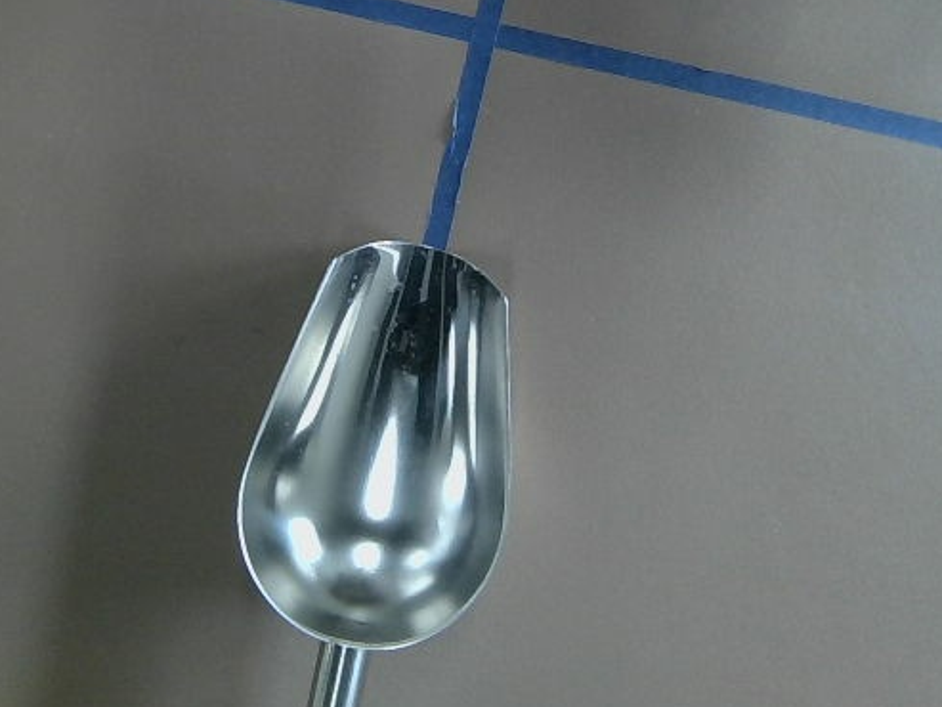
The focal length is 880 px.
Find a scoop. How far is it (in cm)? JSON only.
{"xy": [373, 484], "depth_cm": 33.0}
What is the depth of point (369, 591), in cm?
32.5
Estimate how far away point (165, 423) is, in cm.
36.2
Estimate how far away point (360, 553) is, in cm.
32.8
